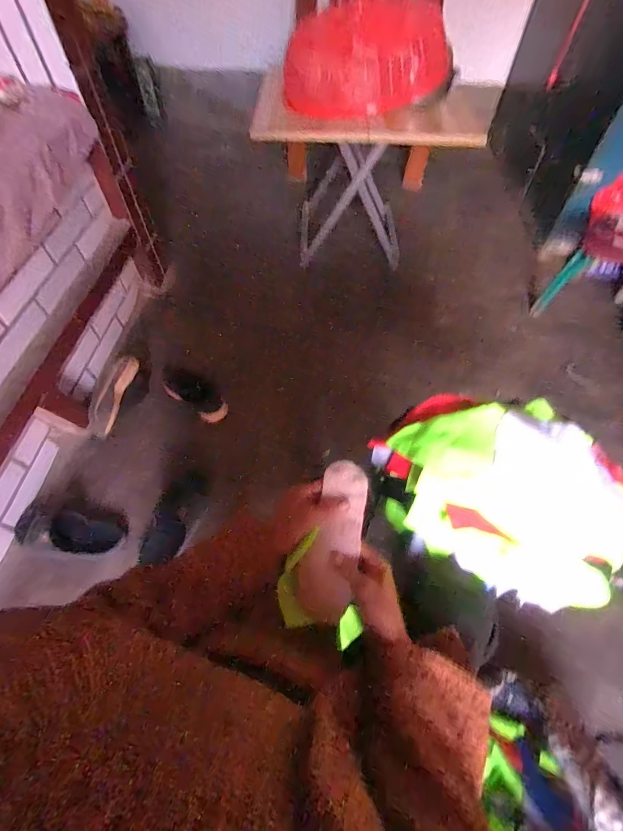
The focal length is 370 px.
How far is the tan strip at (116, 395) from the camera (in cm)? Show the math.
Opposite edges: (132, 356), (95, 436)
True size ≈ 26.7 cm
Apparent size = √((132 − 95)² + (436 − 356)²) = 88 px
Distance from the camera = focal length × true size ÷ apparent size = 370 × 26.7 ÷ 88 = 112.3 cm
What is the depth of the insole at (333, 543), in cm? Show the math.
Opposite edges: (349, 461), (317, 623)
True size ≈ 21.5 cm
Apparent size = √((349 − 317)² + (623 − 461)²) = 165 px
Distance from the camera = focal length × true size ÷ apparent size = 370 × 21.5 ÷ 165 = 48.2 cm
